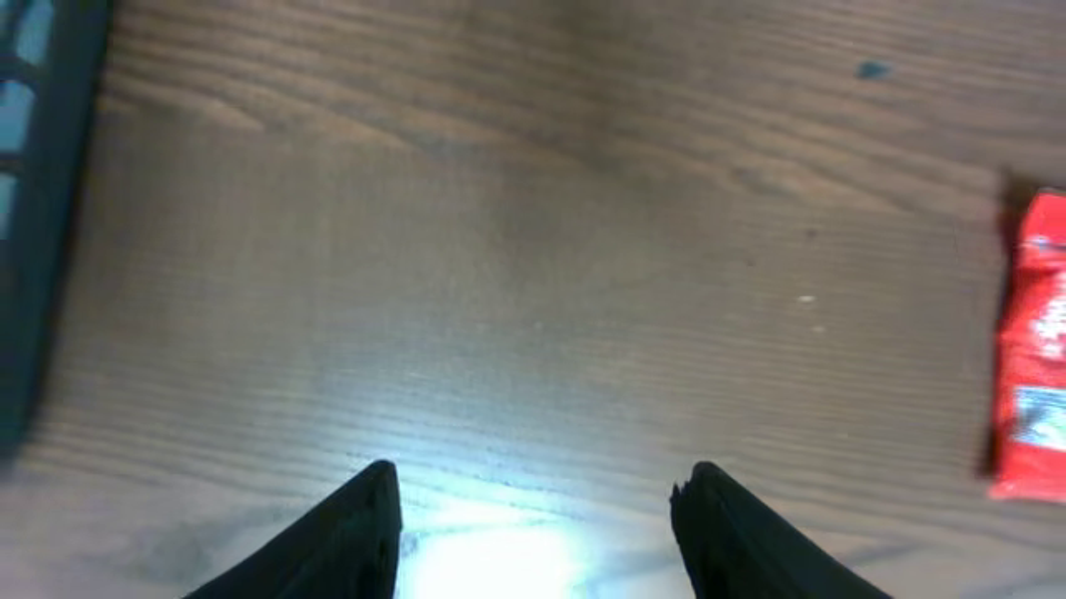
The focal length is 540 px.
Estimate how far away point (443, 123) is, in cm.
27.6
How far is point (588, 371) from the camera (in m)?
0.280
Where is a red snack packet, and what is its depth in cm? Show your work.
Pixel: (1030, 381)
Endpoints: (1027, 215), (1027, 498)
Apparent span = 498 - 215 = 283 px
Actual span ~ 15.2 cm
Distance from the camera = focal length * actual span / apparent span = 540 * 15.2 / 283 = 29.0 cm
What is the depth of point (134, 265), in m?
0.264
